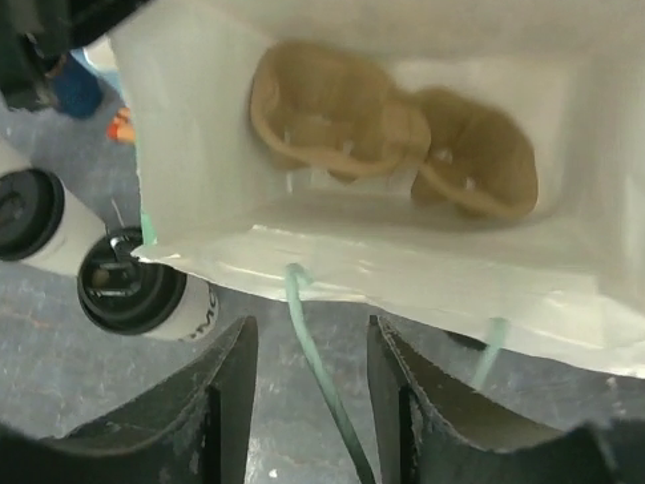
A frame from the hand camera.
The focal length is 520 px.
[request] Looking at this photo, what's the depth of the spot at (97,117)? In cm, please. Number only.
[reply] 63.3
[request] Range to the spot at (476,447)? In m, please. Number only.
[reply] 0.060
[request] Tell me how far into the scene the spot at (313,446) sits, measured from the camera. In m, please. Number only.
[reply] 0.441
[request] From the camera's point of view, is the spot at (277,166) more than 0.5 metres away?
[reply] No.
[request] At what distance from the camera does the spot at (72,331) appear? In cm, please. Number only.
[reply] 53.1
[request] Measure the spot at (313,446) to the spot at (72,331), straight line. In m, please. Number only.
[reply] 0.279
